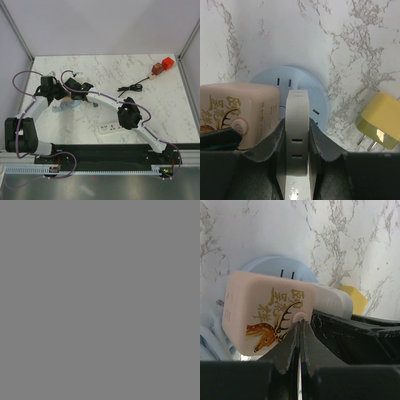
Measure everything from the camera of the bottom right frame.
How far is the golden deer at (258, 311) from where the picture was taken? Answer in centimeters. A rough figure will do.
I'd estimate 13 centimeters.
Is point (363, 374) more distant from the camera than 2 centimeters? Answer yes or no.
yes
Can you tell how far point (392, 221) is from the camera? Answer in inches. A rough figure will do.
Looks like 12 inches.
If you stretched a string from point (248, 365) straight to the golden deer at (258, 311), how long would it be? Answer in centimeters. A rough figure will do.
It's about 10 centimeters.
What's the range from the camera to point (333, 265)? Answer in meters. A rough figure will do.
About 0.27 meters from the camera.
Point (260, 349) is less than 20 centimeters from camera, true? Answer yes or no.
yes
